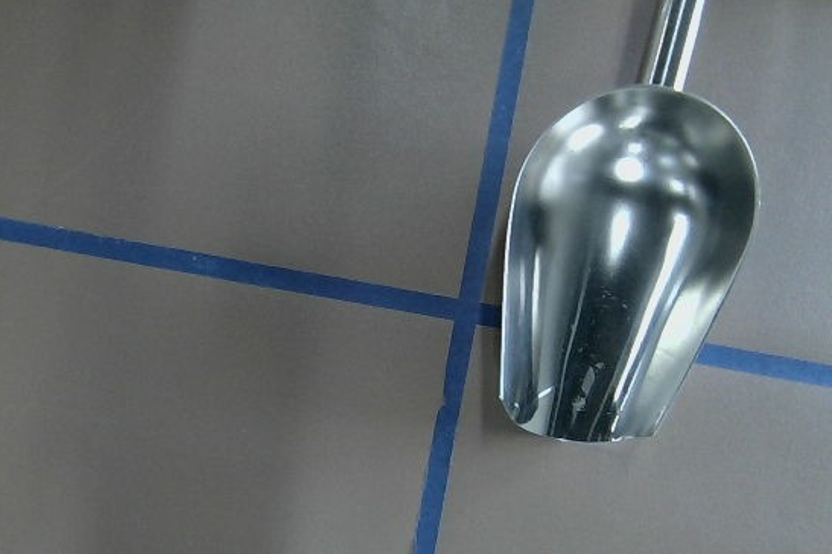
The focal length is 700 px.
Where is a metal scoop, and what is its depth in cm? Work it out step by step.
Pixel: (628, 259)
Endpoints: (517, 176), (741, 259)
Span in pixels = √((741 - 517)² + (259 - 176)²) = 239 px
Real span ≈ 9.6 cm
Depth = focal length · real span / span in pixels = 700 · 9.6 / 239 = 28.1 cm
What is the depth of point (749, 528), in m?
0.318
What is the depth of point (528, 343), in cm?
30.2
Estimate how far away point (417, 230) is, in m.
0.318
